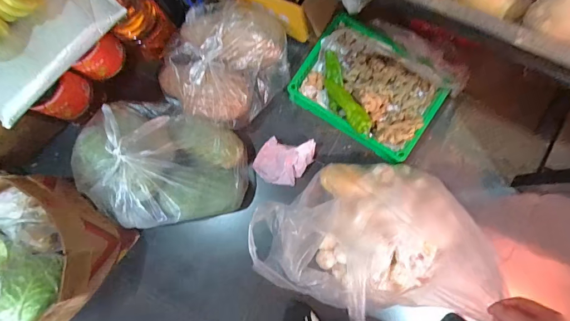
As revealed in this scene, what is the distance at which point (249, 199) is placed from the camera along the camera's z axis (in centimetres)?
106.8

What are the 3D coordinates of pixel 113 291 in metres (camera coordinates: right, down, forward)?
(-0.564, 0.430, 1.095)

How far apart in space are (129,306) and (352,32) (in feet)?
3.779

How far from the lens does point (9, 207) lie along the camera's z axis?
0.891 meters

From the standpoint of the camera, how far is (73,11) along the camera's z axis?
779mm

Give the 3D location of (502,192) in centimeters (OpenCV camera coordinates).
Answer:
(68.8, 10.1, 105.3)

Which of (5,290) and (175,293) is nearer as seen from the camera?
(5,290)

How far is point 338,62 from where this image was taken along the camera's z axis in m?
1.023

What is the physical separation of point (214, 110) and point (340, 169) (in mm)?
388

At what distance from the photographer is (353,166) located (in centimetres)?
93.1

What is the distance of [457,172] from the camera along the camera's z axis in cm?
107.1

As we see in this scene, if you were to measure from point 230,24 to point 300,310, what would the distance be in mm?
888

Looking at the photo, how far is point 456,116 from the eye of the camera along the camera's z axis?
3.433 feet

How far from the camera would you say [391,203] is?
91.0cm

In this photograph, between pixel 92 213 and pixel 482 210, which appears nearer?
pixel 92 213

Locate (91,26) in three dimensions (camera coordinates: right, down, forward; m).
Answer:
(-0.459, -0.318, 0.791)

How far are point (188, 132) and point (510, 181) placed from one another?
3.270ft

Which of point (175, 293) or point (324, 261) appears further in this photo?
point (175, 293)

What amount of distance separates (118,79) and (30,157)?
40.1 centimetres

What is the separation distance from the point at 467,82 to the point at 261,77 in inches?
24.82

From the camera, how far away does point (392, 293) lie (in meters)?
0.939
